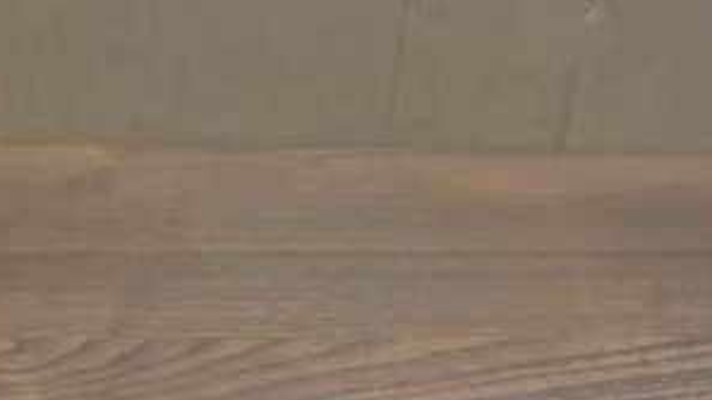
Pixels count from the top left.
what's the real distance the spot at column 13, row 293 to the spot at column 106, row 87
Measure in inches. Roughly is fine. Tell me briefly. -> It comes to 9 inches.
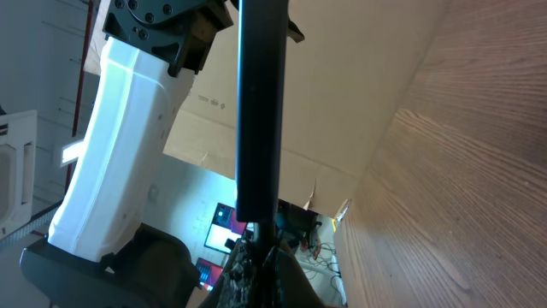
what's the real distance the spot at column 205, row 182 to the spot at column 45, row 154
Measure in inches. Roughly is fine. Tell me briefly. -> It comes to 85 inches.
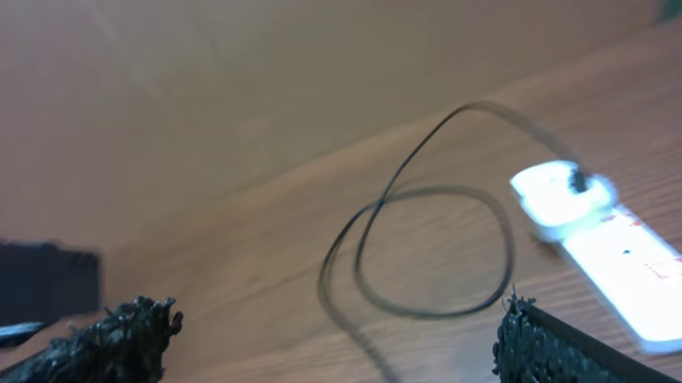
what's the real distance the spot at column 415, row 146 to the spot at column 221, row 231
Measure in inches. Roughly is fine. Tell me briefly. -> It comes to 15 inches.
